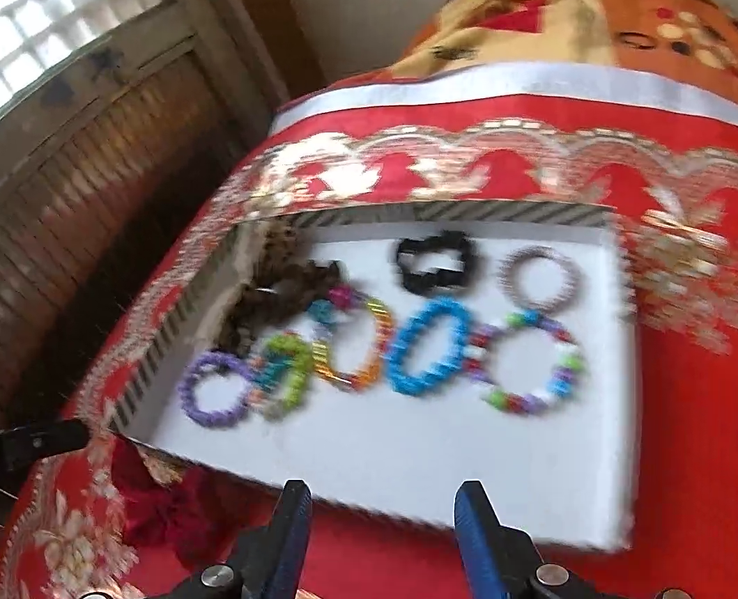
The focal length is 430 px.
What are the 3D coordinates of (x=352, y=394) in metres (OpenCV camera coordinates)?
(-0.010, 0.059, 0.262)

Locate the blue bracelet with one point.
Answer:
[432, 347]

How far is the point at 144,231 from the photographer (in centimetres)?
59.0

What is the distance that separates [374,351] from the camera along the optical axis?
0.905 ft

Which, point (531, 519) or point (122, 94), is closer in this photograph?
point (531, 519)

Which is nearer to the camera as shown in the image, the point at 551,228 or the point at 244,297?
the point at 551,228

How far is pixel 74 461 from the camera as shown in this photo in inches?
12.27

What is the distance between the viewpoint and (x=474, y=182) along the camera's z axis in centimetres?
37.0

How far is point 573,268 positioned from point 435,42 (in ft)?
1.19

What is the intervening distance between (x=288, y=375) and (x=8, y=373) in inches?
16.87

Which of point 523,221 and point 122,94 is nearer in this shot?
point 523,221

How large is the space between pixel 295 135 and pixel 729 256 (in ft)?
1.57

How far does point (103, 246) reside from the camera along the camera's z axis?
531 millimetres

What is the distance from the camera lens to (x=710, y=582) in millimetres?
121

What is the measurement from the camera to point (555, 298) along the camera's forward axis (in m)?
0.26

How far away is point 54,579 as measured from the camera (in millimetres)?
229

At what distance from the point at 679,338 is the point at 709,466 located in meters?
0.09

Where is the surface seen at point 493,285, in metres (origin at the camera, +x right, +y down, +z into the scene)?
(0.085, -0.012, 0.287)
